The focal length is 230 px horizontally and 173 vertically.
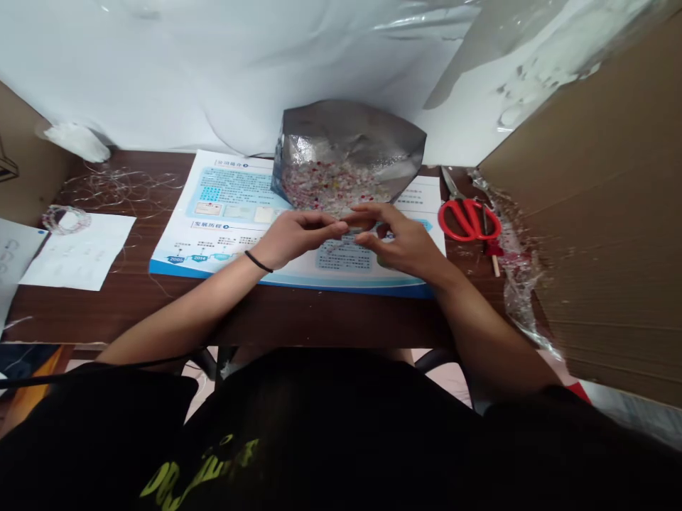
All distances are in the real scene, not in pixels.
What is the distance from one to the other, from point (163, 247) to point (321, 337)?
32.2cm

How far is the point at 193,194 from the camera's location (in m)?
0.327

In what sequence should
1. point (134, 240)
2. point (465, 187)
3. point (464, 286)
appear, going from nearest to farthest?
point (464, 286) < point (134, 240) < point (465, 187)

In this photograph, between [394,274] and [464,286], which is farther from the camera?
[394,274]

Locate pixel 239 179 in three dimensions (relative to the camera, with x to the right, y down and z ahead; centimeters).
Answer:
(-16.8, -16.7, 35.5)

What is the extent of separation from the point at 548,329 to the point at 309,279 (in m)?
0.343

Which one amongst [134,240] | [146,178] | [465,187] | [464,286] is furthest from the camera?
[465,187]

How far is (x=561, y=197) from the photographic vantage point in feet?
1.089

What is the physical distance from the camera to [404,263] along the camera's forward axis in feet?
0.834

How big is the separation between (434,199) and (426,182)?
0.046 metres

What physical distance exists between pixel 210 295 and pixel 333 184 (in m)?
0.287

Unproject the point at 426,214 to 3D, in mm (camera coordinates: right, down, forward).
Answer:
(138, -90, 399)

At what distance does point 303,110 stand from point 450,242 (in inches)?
13.22

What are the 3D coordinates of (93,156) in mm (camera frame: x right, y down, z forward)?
(-387, -208, 303)

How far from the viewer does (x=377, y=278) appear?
32.9 cm

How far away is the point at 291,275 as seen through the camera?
0.310m

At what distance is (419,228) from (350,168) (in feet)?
0.694

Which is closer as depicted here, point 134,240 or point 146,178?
point 134,240

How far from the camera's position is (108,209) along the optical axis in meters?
0.299

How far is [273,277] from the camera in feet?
0.985

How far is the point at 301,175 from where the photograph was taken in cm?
36.8

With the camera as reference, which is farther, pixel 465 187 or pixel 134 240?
pixel 465 187

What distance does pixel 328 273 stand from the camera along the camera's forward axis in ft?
1.054
